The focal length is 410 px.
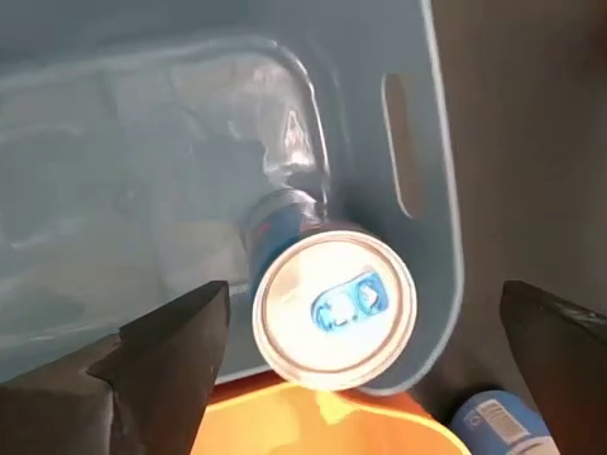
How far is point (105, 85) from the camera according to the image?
0.757ft

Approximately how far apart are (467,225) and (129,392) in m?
0.26

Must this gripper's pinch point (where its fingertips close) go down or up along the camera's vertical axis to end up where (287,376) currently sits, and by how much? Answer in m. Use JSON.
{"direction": "down", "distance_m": 0.029}

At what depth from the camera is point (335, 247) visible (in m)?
0.13

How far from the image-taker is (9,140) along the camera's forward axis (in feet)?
0.76

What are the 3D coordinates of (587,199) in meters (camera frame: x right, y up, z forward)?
(0.212, 0.021, 0.292)

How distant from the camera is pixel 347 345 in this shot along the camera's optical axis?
0.437ft

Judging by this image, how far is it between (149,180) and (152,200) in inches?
0.47

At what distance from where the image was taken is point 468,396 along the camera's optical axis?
0.31 m

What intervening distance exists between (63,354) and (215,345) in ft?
0.61

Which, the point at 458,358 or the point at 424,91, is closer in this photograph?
the point at 424,91

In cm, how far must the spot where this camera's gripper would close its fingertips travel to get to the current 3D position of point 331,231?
2.9

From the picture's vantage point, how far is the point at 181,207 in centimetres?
25.1

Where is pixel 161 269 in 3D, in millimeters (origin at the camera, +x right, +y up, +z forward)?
(-87, -26, 257)

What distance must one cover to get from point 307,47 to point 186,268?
151 mm

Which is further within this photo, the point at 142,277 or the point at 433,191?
the point at 142,277

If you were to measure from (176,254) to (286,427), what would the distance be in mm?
139

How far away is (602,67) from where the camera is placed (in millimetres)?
276

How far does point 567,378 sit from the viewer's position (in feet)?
0.25

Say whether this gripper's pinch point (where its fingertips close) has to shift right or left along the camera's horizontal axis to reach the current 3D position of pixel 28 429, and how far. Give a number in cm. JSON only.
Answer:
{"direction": "left", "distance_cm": 4.6}

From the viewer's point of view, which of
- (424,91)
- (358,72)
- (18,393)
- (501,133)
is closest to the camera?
(18,393)

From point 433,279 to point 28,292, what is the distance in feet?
0.77

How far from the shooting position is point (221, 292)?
0.323 ft

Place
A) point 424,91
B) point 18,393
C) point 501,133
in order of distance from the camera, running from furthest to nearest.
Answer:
point 501,133, point 424,91, point 18,393

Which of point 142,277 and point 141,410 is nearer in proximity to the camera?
point 141,410

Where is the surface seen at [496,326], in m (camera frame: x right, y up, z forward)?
(0.146, -0.075, 0.300)

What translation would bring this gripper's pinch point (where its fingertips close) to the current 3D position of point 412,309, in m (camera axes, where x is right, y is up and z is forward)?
(0.020, -0.008, 0.027)
